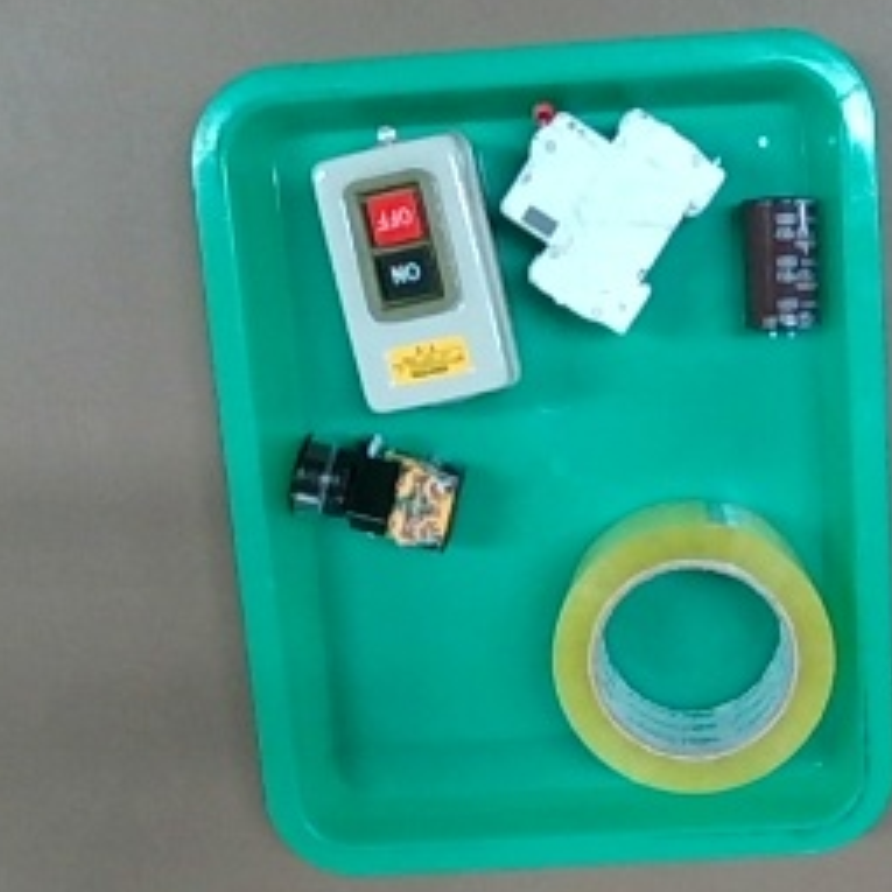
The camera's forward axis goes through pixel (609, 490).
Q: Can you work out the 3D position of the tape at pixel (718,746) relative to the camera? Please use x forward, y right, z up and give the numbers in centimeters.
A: (54.8, 4.4, -10.3)
